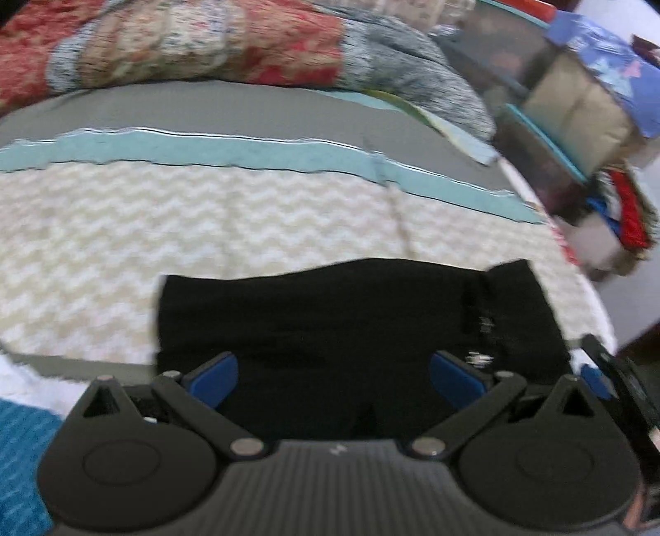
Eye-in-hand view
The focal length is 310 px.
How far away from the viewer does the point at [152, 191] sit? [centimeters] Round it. Roughly 31 cm.
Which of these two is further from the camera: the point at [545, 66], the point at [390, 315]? The point at [545, 66] is more distant.
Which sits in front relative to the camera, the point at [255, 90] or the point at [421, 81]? The point at [255, 90] is closer to the camera.
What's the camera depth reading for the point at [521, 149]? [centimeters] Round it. Maybe 76 cm.
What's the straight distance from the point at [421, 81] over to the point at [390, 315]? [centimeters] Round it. They're about 70 cm apart.
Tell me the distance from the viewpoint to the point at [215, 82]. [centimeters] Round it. It's roughly 49 cm from the lens.
